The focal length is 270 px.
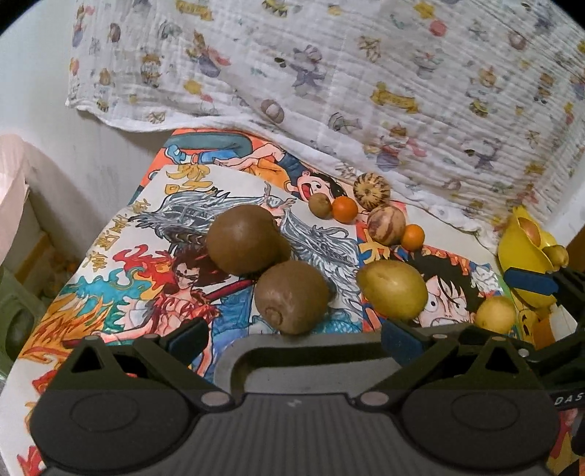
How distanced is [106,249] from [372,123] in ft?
1.157

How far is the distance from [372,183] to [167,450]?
36.3cm

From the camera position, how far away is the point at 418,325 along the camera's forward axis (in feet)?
0.862

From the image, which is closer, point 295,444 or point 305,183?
point 295,444

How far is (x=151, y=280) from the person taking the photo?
0.635 feet

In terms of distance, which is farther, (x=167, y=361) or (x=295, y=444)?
(x=167, y=361)

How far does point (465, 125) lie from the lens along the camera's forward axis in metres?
0.314

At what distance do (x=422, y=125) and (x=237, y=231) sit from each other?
0.307 metres

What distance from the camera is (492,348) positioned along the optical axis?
0.072 m

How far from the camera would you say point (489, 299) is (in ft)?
0.891

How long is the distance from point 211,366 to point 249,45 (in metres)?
0.372

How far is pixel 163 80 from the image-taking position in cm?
31.4

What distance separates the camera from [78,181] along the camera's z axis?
0.492 m

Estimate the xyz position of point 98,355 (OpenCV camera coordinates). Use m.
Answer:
(-0.064, 0.033, 0.066)

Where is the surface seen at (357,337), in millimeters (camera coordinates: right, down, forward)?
(51, 70, 215)

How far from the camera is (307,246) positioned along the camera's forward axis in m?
0.283

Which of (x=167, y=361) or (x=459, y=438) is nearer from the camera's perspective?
(x=459, y=438)
